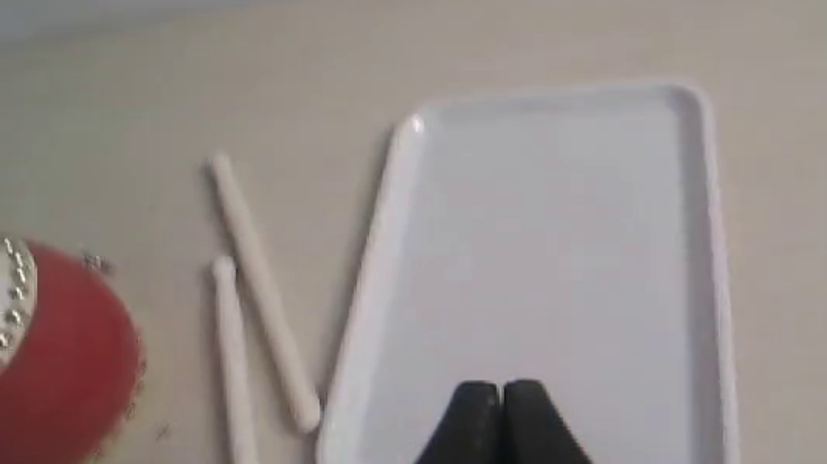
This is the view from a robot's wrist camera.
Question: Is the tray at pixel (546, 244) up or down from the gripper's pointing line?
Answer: down

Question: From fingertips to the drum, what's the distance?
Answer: ~327 millimetres

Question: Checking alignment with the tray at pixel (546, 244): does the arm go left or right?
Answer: right

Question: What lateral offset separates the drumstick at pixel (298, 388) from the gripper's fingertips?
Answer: left 105 millimetres

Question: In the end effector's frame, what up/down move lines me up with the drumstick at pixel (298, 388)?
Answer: down 156 millimetres

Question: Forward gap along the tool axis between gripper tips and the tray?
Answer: ~298 millimetres

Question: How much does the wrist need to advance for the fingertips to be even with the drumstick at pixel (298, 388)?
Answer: ~262 millimetres

